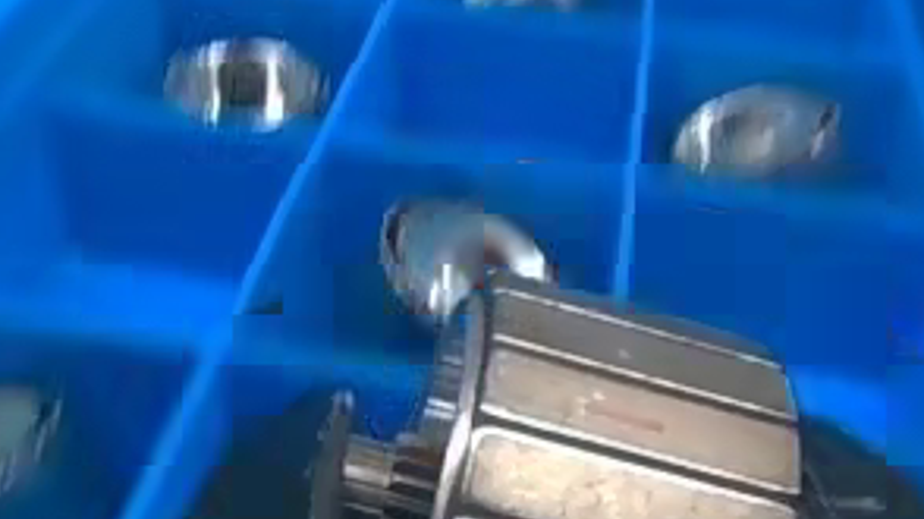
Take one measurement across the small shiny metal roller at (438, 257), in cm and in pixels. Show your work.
Real size ≈ 2.1 cm
Edge pixels: (386, 278), (515, 227)
Size in the image = sqrt((515 - 386)^2 + (278 - 227)^2) = 139 px
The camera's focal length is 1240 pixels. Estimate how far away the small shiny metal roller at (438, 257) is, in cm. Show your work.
Depth = focal length * real size / size in the image = 1240 * 2.1 / 139 = 18.7 cm
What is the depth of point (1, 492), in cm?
14.6
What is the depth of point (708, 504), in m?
0.077
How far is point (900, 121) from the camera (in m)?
0.219
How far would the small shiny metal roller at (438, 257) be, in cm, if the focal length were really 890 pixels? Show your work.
Depth = focal length * real size / size in the image = 890 * 2.1 / 139 = 13.4 cm
